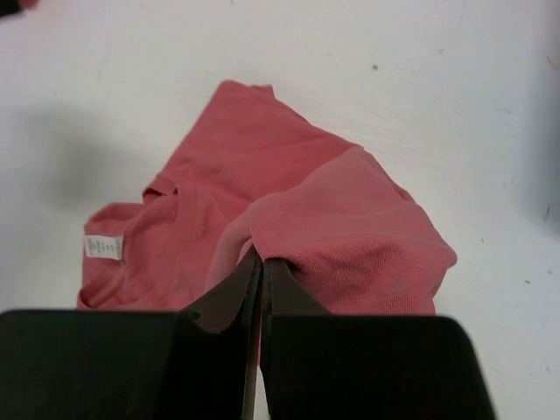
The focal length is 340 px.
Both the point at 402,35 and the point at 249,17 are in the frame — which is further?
the point at 249,17

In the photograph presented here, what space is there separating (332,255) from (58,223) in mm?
386

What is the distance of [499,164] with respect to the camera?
33.8 centimetres

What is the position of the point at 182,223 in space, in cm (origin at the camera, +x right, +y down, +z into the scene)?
(-9.6, 0.8, 33.8)

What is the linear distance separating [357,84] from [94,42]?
350mm

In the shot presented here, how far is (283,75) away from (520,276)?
320mm

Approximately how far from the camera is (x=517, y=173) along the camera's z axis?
333 millimetres

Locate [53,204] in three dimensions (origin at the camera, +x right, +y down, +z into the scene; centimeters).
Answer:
(-26.9, -1.3, 40.3)

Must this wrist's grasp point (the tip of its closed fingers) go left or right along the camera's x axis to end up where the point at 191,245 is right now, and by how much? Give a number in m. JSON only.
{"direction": "left", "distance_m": 0.080}

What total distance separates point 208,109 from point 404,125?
8.51 inches

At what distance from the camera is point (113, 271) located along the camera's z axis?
1.139 ft

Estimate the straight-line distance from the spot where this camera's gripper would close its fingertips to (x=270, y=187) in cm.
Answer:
19.9

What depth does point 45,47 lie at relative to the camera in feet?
1.515

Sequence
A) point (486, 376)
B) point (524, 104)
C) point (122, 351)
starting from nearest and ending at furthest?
1. point (122, 351)
2. point (486, 376)
3. point (524, 104)

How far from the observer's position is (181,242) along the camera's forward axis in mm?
335

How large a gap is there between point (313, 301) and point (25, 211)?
45.0 centimetres

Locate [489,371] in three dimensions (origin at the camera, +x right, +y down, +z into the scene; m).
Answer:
(0.185, 0.138, 0.299)

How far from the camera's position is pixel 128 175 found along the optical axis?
0.397 meters

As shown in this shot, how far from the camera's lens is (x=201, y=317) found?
0.073 m

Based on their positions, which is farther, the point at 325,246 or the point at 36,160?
the point at 36,160

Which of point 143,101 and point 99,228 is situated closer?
point 99,228

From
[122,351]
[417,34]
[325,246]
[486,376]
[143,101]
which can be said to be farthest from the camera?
[143,101]

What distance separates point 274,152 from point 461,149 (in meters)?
0.191

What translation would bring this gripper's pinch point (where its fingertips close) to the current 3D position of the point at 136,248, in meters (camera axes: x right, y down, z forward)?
(-0.136, 0.017, 0.189)

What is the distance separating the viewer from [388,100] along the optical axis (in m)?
0.371

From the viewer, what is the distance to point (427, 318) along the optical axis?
0.033 metres

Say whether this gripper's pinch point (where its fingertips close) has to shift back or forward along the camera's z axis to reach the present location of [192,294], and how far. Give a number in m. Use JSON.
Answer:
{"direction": "forward", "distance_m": 0.174}
